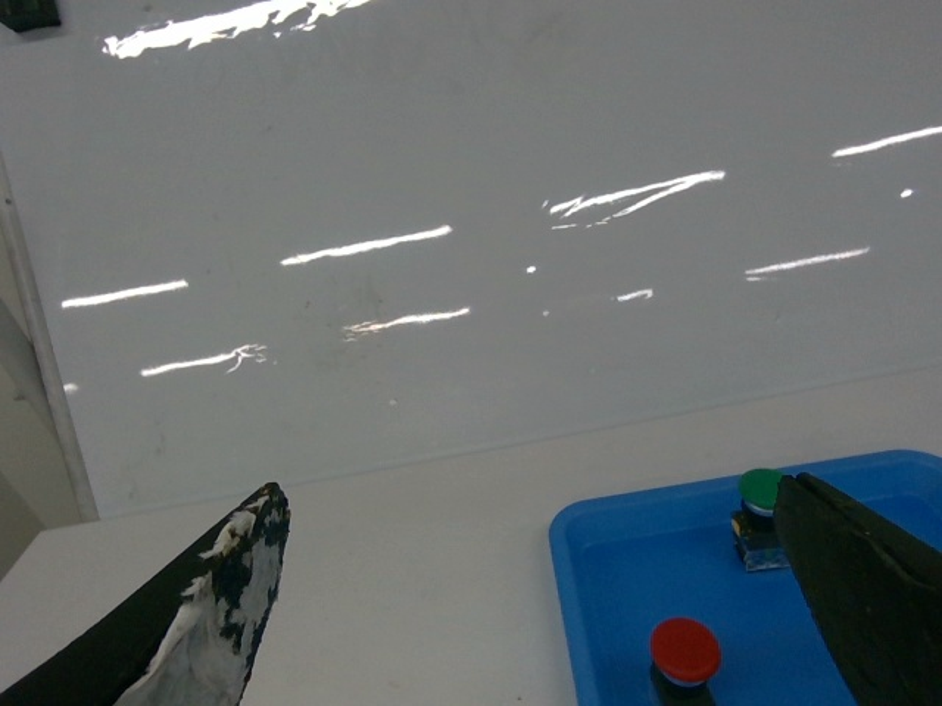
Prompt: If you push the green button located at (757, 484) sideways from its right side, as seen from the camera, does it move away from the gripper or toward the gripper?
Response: Toward the gripper

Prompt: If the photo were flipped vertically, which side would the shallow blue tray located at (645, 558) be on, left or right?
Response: Right

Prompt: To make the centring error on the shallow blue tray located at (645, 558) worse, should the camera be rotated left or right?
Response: Left

